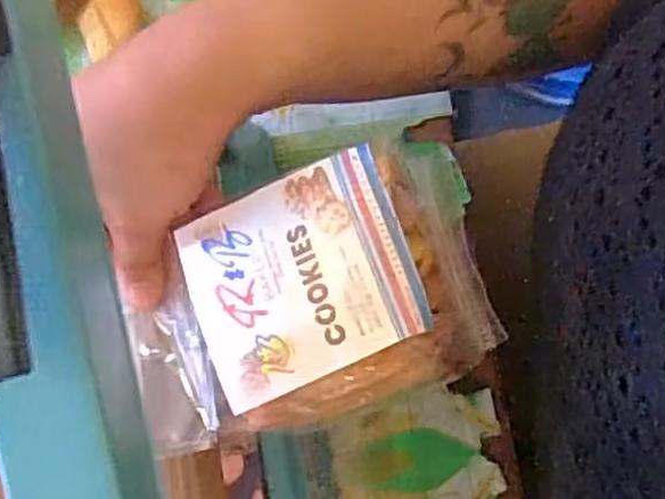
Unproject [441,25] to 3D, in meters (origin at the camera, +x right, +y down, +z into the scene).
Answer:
(0.040, -0.083, 0.283)

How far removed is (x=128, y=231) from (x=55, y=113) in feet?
0.22

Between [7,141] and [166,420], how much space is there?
140 mm

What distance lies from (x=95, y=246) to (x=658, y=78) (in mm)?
171

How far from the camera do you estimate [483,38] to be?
11.47 inches

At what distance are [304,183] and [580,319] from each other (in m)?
0.10

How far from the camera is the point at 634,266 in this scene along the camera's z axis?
0.22 metres

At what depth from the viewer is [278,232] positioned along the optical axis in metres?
0.26

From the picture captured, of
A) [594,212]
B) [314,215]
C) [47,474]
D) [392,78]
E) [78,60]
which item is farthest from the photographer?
[78,60]

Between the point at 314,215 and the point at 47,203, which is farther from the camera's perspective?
the point at 314,215

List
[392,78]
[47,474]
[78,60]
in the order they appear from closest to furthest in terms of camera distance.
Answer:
[47,474] → [392,78] → [78,60]

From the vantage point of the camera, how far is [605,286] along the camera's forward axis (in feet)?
0.74

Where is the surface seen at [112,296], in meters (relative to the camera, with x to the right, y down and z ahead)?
(-0.062, 0.013, 0.221)

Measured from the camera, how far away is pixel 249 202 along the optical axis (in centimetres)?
27.0

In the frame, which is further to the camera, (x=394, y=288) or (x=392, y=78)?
(x=392, y=78)

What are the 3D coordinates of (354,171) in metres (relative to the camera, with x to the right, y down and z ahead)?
(0.007, -0.026, 0.259)

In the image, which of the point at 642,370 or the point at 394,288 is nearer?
the point at 642,370

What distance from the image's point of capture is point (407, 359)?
9.59 inches

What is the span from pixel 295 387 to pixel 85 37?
0.29m

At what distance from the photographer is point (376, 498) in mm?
363

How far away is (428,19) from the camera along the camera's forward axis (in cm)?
28.1

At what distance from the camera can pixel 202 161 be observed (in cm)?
26.2

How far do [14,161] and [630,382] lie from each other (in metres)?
0.18
